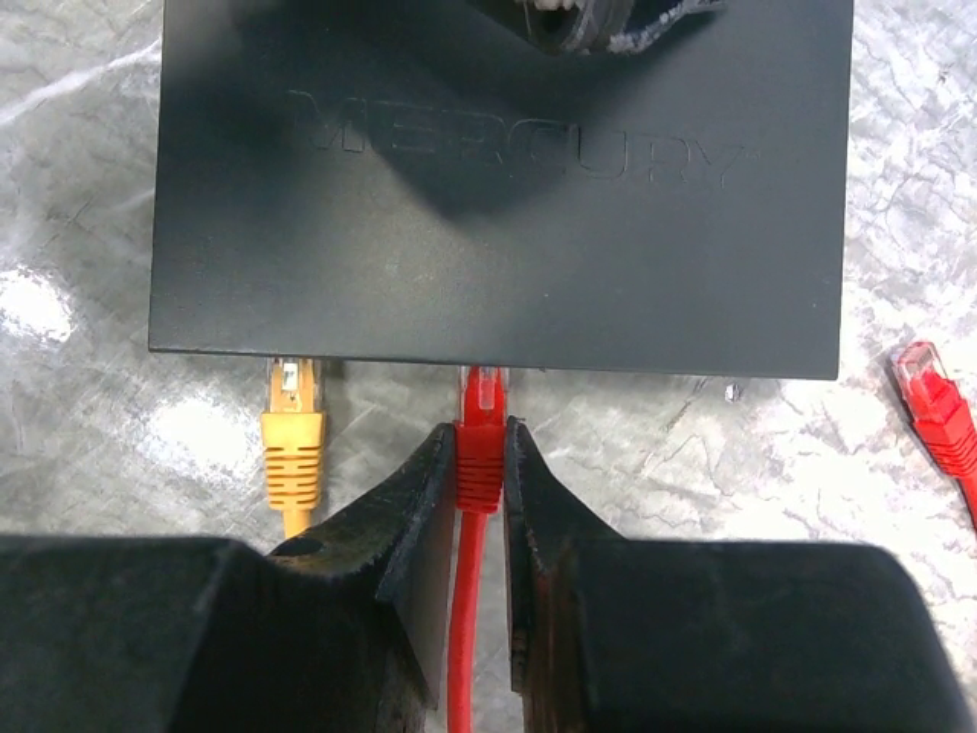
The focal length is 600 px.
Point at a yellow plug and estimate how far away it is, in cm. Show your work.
Pixel: (293, 423)
Opposite edges: (264, 448), (322, 448)
Size in the image = 322 - 264 = 58 px
Actual size ≈ 1.3 cm
Distance = focal length · actual size / size in the image = 600 · 1.3 / 58 = 13.4 cm
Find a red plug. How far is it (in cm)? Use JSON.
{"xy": [938, 405], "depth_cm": 17.1}
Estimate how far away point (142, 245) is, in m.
0.142
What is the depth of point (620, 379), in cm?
16.4
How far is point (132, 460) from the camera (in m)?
0.142
